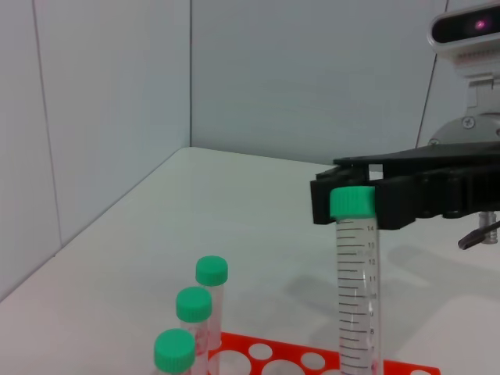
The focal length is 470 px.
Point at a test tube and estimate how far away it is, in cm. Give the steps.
Position in the image: (174, 345)
Endpoints: (154, 351), (194, 351)
Size in pixels = 194 - 154 = 40 px
Physical size ~ 2.0 cm
Depth = focal length * physical size / size in pixels = 470 * 2.0 / 40 = 23.5 cm
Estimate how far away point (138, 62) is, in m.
0.61
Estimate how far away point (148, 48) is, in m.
0.63
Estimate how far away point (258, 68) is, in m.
0.76
